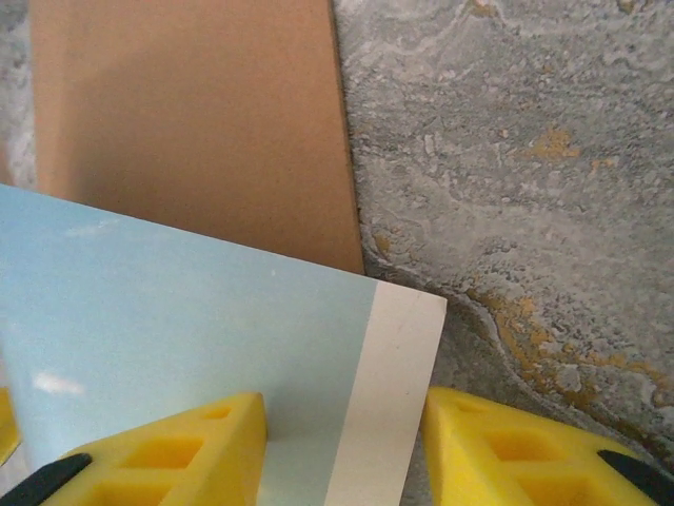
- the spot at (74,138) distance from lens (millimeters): 265
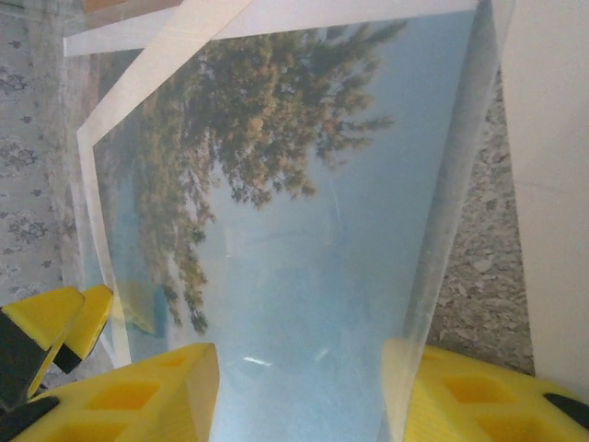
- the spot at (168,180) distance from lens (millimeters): 194
